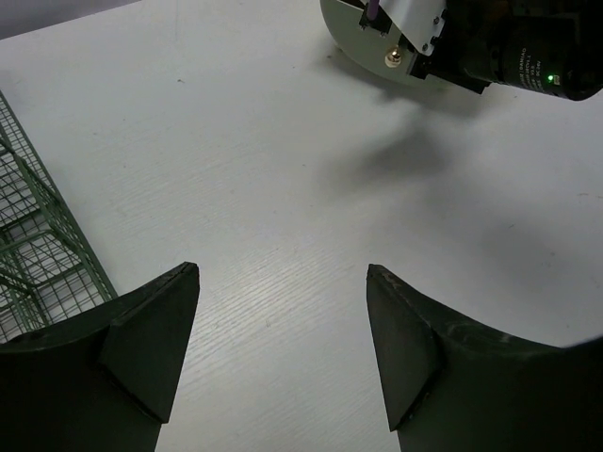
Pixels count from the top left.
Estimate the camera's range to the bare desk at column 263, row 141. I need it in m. 0.447
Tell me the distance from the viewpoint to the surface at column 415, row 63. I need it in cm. 30.8
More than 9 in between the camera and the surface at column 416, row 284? yes
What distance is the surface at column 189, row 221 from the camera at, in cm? 39.7
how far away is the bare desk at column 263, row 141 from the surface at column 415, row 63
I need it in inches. 7.8
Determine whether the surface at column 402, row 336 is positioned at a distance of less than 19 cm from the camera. yes
